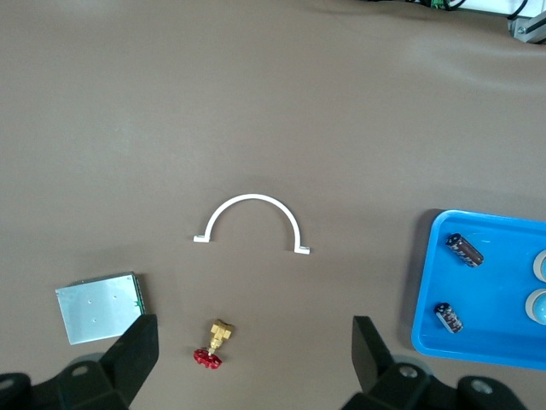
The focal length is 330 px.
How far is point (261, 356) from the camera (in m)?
0.60
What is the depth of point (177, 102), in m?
0.56
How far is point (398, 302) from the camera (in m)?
0.60
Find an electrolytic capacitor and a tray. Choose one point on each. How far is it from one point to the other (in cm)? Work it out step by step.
Electrolytic capacitor: pixel (457, 243), depth ~ 56.8 cm
Tray: pixel (488, 294), depth ~ 60.7 cm
Difference across the image ~ 12.6 cm
Depth difference = 60.7 - 56.8 = 3.9 cm
Straight-line distance = sqrt(difference across the image**2 + depth difference**2) = sqrt(12.6**2 + 3.9**2) = 13.2 cm
